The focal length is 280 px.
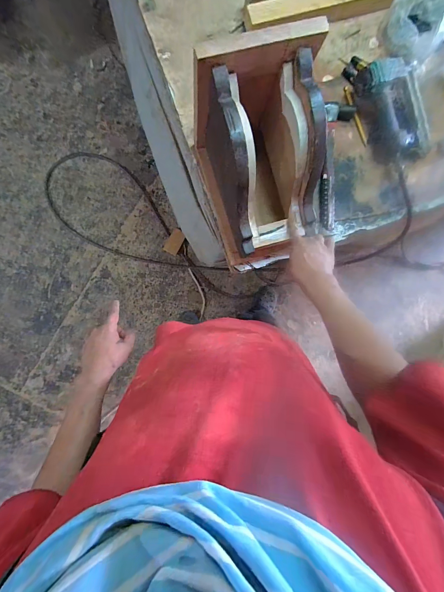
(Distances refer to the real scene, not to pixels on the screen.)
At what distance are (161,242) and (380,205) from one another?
995 millimetres

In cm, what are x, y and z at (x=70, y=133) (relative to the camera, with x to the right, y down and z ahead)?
(-74.0, -79.2, 134.8)

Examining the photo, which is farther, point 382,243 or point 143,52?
point 382,243

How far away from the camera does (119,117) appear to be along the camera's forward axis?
135.6 centimetres

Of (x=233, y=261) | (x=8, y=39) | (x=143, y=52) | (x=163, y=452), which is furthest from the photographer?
(x=8, y=39)

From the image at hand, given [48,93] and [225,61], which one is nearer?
[225,61]

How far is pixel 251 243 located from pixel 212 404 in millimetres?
372

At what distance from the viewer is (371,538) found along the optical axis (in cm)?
15.3

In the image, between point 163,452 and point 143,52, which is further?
point 143,52

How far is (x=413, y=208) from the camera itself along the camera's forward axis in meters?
0.73

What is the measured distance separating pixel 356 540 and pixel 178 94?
0.81 metres

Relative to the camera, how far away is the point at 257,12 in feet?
2.05

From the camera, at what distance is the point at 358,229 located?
2.320ft

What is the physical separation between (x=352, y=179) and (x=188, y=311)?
95.0cm

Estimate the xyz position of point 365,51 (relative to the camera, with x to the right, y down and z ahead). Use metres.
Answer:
(0.365, -0.621, 0.704)

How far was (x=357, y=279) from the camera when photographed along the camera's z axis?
152.0 cm

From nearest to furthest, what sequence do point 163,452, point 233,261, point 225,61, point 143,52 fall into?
point 163,452, point 225,61, point 233,261, point 143,52

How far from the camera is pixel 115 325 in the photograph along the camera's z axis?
1.782 ft

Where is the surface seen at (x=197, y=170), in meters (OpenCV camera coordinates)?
(-0.058, -0.303, 0.670)

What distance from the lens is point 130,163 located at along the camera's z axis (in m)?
1.38

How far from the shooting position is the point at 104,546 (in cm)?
15.6

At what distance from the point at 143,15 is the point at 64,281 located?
1.10 m

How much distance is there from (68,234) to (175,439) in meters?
1.37
